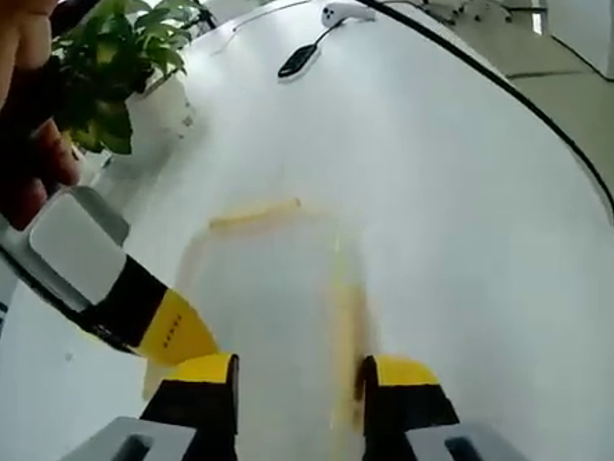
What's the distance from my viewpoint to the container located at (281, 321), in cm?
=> 21.1
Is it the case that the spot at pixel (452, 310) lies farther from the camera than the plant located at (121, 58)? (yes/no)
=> No
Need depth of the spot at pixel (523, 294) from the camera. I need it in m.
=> 0.152
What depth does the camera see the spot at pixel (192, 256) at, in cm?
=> 28.6
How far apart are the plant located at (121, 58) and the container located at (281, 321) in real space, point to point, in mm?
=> 393
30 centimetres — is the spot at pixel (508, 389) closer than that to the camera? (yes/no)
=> Yes
